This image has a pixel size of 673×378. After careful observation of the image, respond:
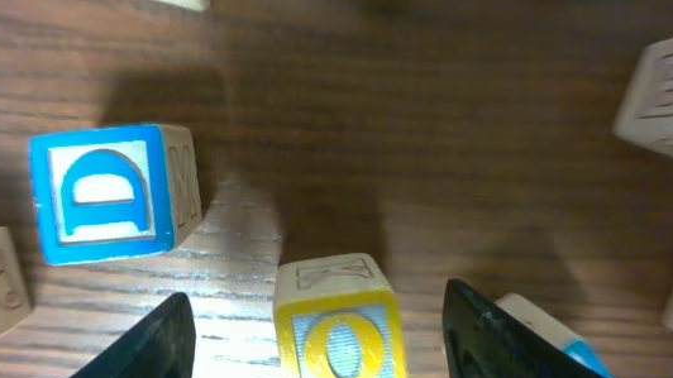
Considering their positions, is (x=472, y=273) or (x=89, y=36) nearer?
(x=89, y=36)

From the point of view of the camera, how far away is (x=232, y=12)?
0.12 meters

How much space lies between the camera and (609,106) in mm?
133

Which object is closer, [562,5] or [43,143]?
[43,143]

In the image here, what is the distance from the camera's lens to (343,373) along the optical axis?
101 mm

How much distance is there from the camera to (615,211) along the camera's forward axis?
0.14m

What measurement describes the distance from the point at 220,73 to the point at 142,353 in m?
0.08

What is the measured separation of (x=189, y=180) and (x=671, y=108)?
132 mm

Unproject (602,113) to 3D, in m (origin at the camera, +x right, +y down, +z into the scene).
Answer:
(0.083, -0.024, 0.133)

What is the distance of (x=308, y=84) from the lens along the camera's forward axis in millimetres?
122

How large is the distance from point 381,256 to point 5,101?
122mm

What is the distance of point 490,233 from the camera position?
0.438 feet

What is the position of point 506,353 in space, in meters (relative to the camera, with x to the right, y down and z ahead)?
(0.028, 0.027, 0.071)

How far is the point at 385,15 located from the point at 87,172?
0.303 ft

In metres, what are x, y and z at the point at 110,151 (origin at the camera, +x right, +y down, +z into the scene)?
(-0.051, -0.009, 0.089)

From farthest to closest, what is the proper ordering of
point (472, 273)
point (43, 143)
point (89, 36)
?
point (472, 273) > point (89, 36) > point (43, 143)

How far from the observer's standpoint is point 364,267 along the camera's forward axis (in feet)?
0.37

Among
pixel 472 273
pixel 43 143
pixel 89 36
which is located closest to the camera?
pixel 43 143

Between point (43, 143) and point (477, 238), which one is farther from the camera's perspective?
point (477, 238)

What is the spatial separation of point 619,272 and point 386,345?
8.9 cm

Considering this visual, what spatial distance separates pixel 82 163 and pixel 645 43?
164 mm

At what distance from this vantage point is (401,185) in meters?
0.13

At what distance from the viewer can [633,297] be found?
0.14m
